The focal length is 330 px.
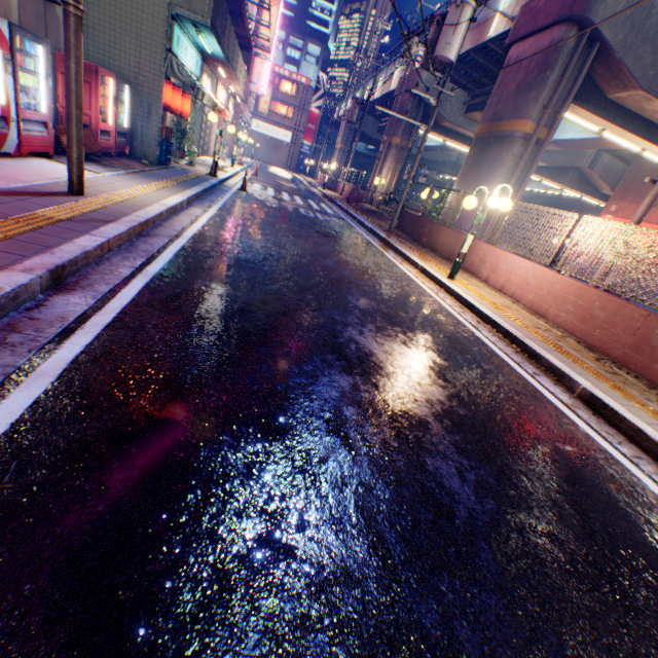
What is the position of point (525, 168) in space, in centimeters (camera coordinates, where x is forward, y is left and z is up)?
(1246, -746, 609)

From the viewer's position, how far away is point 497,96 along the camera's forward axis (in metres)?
13.2

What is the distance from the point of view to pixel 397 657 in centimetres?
139

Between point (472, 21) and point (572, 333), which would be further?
point (472, 21)

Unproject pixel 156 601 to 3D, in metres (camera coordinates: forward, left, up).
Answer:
(1.31, 0.69, -1.09)

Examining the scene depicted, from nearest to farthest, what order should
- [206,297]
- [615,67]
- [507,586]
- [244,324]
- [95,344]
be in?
[507,586]
[95,344]
[244,324]
[206,297]
[615,67]

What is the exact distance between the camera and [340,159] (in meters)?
43.9

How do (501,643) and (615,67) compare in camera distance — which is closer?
(501,643)

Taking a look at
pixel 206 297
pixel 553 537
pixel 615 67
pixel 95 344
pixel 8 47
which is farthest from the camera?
pixel 615 67

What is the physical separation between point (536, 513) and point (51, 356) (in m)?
3.62

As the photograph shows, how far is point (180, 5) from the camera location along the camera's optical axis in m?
9.57

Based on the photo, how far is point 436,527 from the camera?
2008mm

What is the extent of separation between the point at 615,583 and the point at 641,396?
3.91 m

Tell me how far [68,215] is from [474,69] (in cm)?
2444

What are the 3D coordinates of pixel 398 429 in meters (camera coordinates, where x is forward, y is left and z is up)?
(2.75, -0.58, -0.84)

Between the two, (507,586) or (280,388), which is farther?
(280,388)

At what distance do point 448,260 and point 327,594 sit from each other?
11334mm

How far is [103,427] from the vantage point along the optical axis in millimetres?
1935

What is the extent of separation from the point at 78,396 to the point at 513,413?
3931 mm

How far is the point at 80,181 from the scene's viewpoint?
5.11 metres

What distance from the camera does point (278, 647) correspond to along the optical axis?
1301 mm

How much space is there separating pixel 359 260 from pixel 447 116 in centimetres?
2135

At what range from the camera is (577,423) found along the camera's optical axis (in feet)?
12.7
